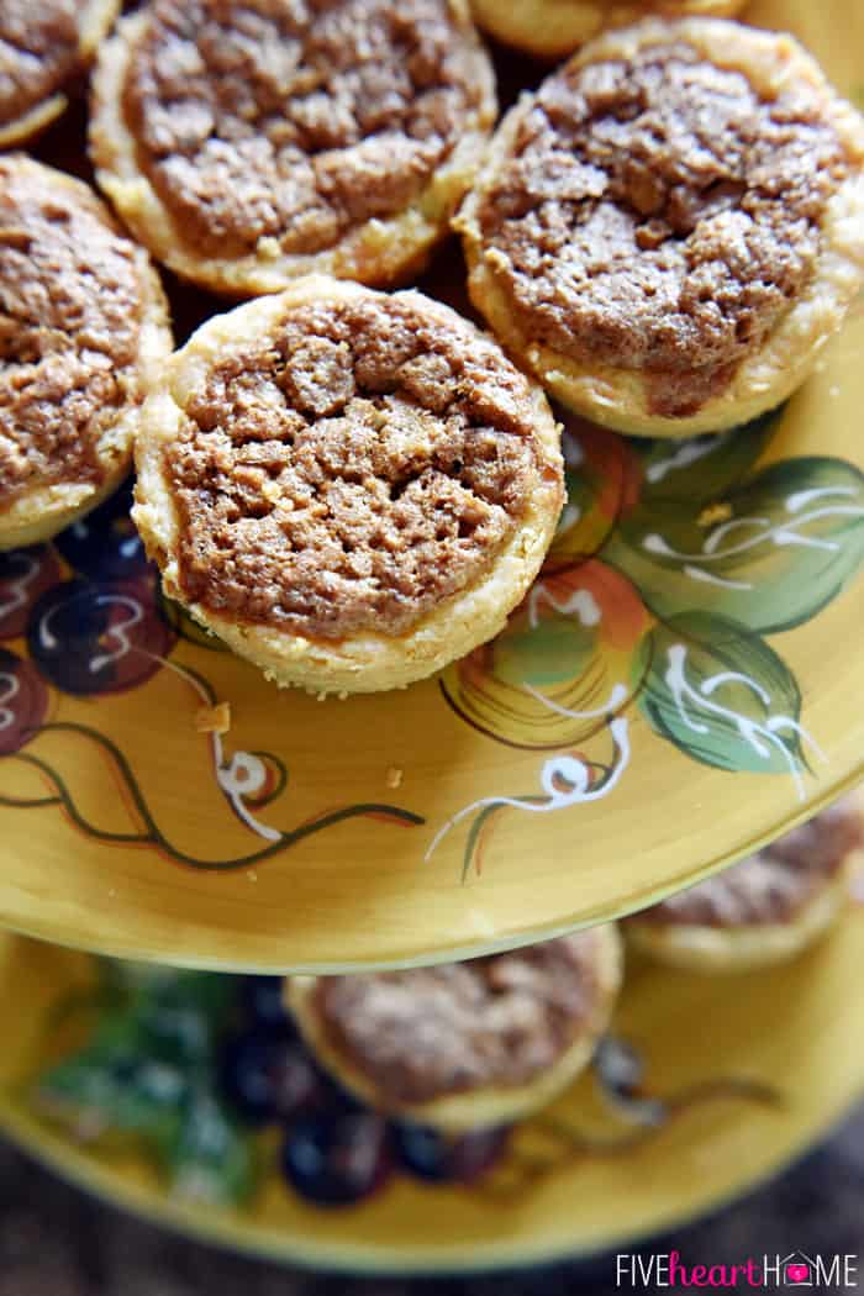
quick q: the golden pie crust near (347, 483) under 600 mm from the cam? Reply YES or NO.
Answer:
YES.
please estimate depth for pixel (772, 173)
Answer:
About 255 mm from the camera.
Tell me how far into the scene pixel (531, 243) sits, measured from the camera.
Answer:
Approximately 258 mm.
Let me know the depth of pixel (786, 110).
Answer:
I'd say 259 mm.
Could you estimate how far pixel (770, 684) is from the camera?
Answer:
It's 252 mm away.
